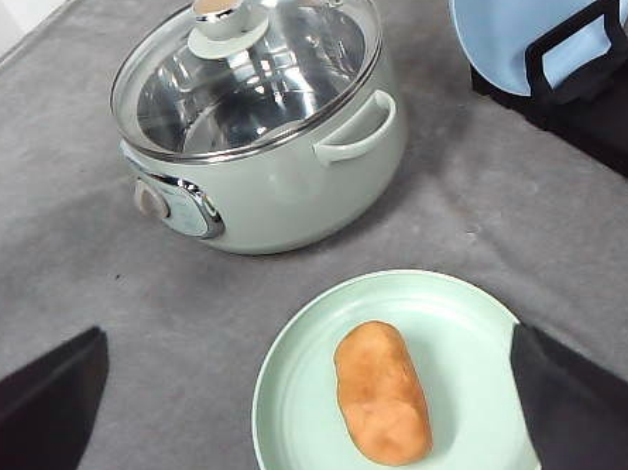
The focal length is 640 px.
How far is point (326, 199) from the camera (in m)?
0.506
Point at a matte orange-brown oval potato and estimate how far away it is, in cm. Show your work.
Pixel: (380, 393)
Edges: (356, 327), (403, 463)
Apparent size = √((403 − 356)² + (463 − 327)²) = 144 px
Physical size ≈ 9.0 cm
Depth = focal length × physical size / apparent size = 640 × 9.0 / 144 = 40.0 cm
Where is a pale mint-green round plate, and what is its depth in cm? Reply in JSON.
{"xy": [481, 469], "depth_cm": 40.3}
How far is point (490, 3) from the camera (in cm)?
56.2
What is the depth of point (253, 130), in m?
0.619
